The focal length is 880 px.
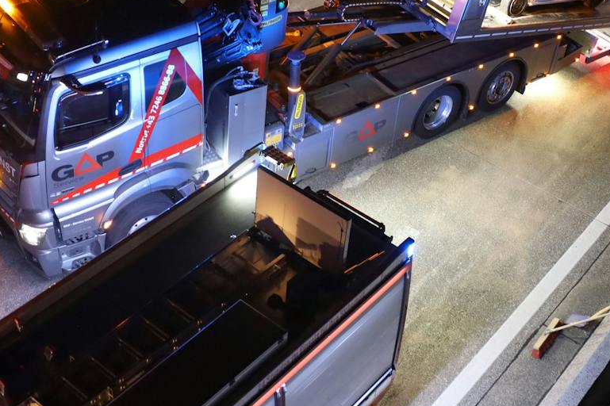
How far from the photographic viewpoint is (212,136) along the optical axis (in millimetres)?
8834

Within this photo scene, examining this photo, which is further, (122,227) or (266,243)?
(122,227)

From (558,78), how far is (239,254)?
23.5 ft

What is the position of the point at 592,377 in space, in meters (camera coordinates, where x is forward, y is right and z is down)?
(8.20, 2.73, 1.66)

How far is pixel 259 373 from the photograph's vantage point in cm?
565

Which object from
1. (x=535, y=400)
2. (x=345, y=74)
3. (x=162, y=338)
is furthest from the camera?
(x=345, y=74)

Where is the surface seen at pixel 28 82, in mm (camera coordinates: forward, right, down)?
(7102, -2148, -952)

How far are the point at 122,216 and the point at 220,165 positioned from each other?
1.11 m

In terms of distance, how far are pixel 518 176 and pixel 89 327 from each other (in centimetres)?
598

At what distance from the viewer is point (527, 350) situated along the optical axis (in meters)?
8.52

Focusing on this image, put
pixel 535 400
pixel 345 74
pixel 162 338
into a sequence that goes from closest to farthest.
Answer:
pixel 162 338 → pixel 535 400 → pixel 345 74

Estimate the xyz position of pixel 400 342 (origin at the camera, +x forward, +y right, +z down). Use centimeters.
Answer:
(732, 80, 116)

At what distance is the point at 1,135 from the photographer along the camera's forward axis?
765cm

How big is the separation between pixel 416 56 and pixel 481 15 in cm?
90

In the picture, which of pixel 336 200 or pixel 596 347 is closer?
pixel 336 200

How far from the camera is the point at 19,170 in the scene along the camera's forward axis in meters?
7.54

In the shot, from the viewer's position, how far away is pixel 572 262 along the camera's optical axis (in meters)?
9.50

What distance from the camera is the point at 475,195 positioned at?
1026 cm

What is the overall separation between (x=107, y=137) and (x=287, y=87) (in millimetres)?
2133

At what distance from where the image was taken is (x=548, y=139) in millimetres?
11220

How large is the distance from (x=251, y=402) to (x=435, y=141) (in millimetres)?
6141

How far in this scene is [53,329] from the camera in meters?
6.36

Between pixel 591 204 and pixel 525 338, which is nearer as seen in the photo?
pixel 525 338
